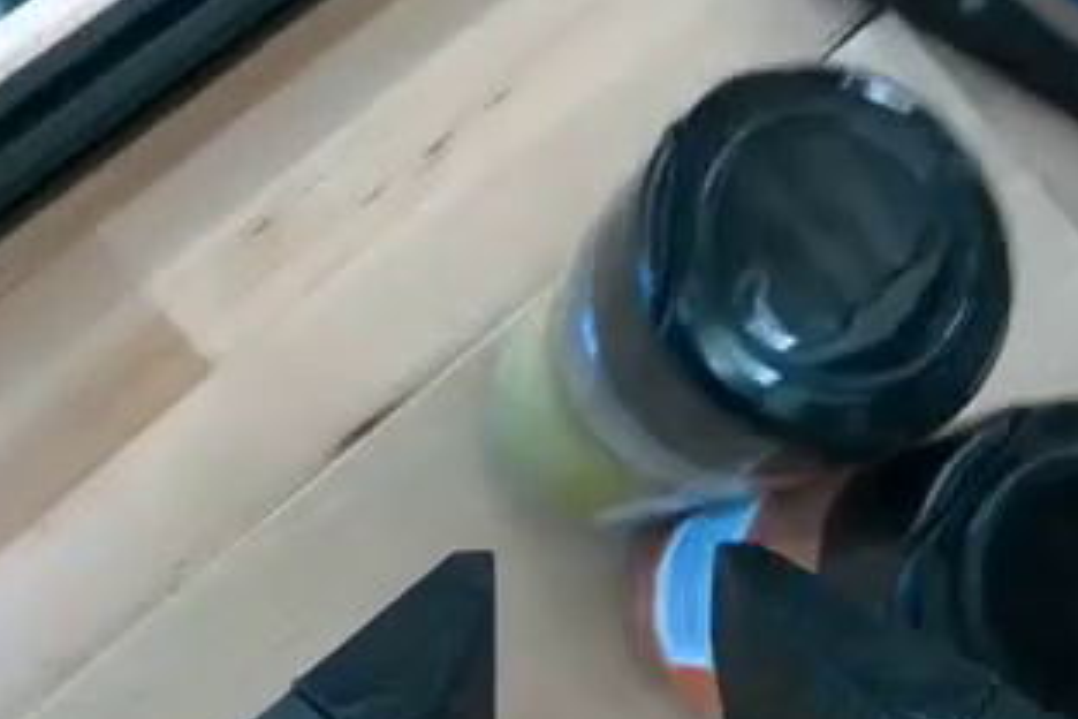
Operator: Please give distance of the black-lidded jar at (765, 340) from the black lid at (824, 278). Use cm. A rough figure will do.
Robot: 1
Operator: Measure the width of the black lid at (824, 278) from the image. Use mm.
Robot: 43
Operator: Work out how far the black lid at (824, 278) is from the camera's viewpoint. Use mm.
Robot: 117
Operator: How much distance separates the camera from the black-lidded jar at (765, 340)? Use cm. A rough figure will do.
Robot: 12
